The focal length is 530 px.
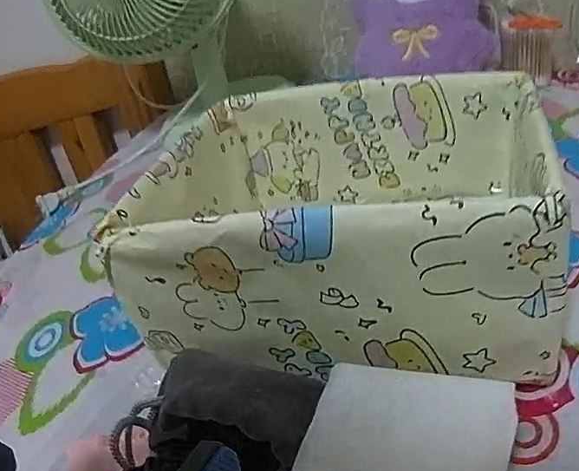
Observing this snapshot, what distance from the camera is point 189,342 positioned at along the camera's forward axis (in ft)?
0.796

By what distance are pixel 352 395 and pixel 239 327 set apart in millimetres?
67

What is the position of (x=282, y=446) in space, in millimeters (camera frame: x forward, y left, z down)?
(189, 5, 77)

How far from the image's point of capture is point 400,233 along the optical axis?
18.0 cm

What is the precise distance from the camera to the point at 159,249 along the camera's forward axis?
21.2 cm

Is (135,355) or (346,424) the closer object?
(346,424)

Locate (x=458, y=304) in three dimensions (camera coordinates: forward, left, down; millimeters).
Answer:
(191, -63, 25)

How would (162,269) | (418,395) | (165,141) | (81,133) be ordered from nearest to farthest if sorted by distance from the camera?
1. (418,395)
2. (162,269)
3. (165,141)
4. (81,133)

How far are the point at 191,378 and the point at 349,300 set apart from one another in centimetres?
7.3

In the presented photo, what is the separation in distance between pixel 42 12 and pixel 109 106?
0.699 ft

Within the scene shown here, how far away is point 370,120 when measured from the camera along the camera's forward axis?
1.037 ft

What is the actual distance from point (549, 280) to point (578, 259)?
12.1 cm

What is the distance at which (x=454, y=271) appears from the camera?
18.3cm

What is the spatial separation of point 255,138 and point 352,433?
22.3 centimetres

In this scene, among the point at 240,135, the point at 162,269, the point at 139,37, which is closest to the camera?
the point at 162,269

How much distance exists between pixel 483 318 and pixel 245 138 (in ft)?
0.685

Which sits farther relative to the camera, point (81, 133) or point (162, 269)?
point (81, 133)

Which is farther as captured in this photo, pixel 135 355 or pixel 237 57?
pixel 237 57

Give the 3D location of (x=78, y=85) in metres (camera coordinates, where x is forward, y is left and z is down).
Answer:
(0.763, 0.338, -0.231)

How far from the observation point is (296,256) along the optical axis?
0.646ft

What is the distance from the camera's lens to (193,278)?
0.219 m

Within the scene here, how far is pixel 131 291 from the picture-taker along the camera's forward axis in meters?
0.231

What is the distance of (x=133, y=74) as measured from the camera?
71.1 cm
